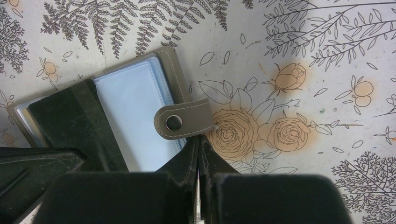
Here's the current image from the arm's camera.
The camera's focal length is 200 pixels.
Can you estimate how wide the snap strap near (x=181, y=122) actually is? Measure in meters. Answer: Side to side, the width of the snap strap near (x=181, y=122) is about 0.022 m.
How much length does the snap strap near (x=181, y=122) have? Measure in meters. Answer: The longest visible dimension of the snap strap near (x=181, y=122) is 0.039 m.
